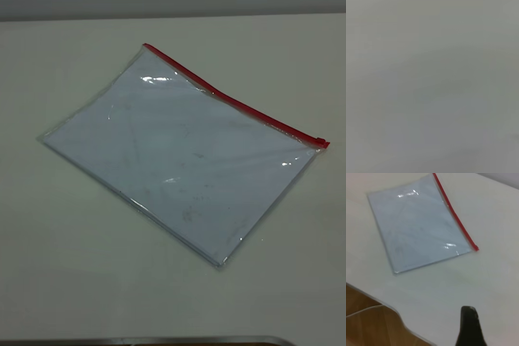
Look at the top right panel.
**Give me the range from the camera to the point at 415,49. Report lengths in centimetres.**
Around 50.8 cm.

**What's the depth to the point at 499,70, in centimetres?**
Close to 49.0 cm.

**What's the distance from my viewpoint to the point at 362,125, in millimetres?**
484 mm, roughly.

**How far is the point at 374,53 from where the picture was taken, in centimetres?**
Approximately 51.2 cm.

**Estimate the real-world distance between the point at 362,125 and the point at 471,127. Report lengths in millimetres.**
Best guess: 124 mm.

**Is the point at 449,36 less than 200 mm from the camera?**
No

